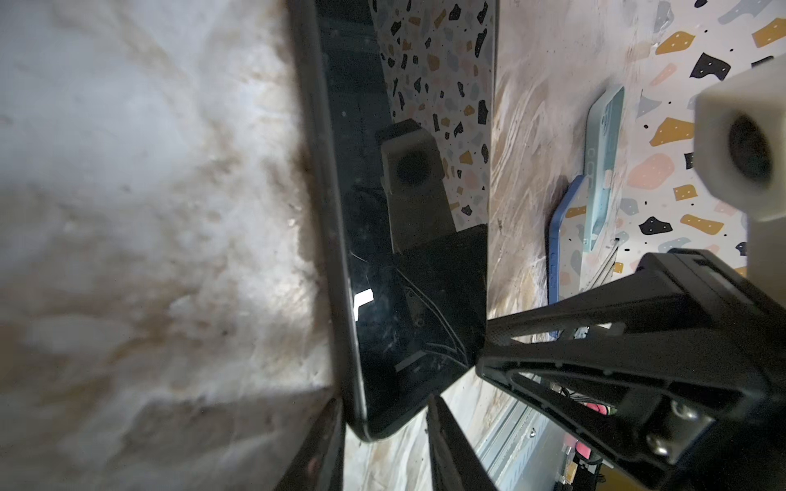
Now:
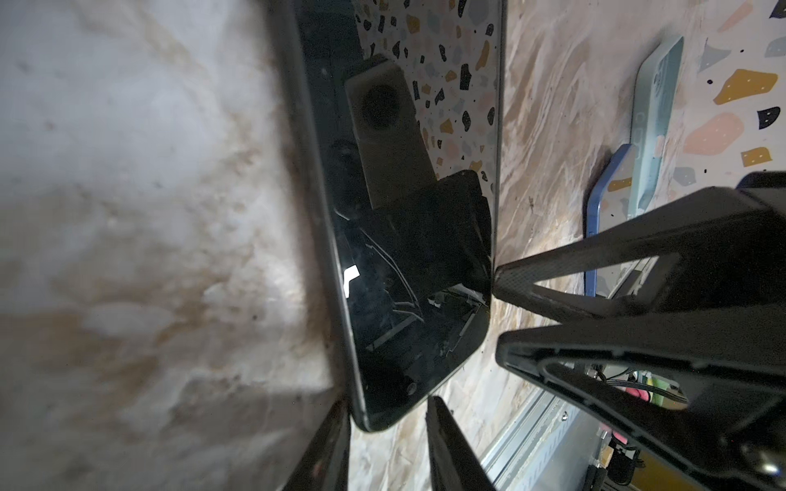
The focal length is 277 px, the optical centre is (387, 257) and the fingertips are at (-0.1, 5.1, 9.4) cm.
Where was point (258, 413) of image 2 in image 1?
[223, 438]
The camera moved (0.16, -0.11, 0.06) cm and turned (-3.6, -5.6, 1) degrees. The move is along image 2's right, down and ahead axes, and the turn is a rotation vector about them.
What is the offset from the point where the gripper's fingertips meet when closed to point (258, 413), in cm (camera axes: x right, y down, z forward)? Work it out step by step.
Same point in image 1: (223, 438)
Lens distortion: small
With the camera's turn undone = (223, 438) rotated by (3.6, 5.6, -1) degrees = (266, 408)
Parallax in x = 266 − 258 = 8 px, too small to triangulate
Depth ≈ 7.7 cm
Right of the camera ≈ -3.6 cm
Down from the camera ≈ 4.0 cm
From the fingertips = (right, down, depth) − fingertips = (-3.6, 4.0, 7.7) − (-0.1, 5.1, 9.4) = (-3.5, -1.1, -1.7) cm
If I closed now, would that point be between the fingertips? maybe
